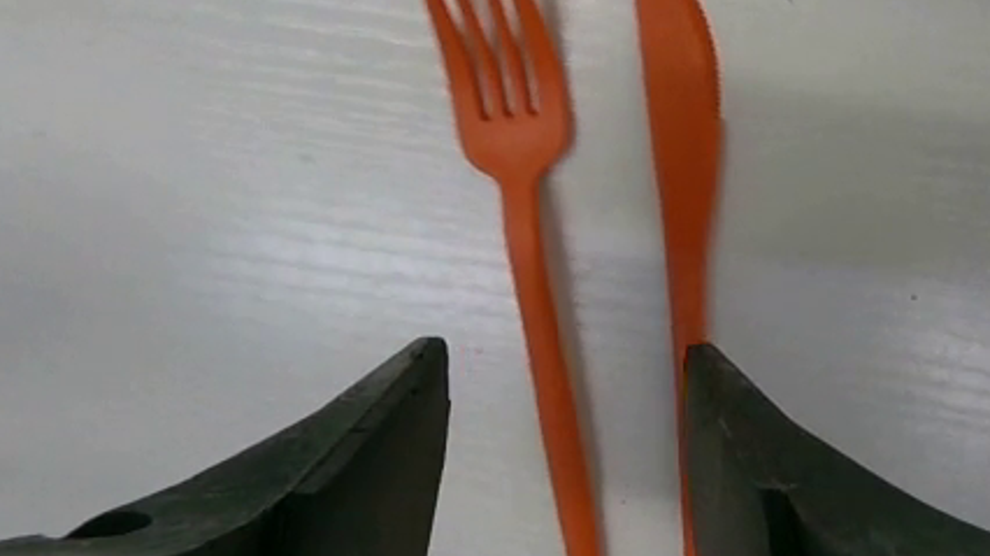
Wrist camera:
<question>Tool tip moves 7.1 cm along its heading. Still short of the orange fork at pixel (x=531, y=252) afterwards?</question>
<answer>No.</answer>
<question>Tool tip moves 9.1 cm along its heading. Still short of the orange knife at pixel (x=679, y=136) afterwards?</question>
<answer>No.</answer>
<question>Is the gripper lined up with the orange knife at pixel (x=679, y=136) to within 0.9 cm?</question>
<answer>No.</answer>
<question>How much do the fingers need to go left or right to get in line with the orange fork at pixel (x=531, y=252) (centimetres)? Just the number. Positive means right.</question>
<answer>-0.8</answer>
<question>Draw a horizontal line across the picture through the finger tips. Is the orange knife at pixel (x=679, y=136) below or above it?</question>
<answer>Above.</answer>
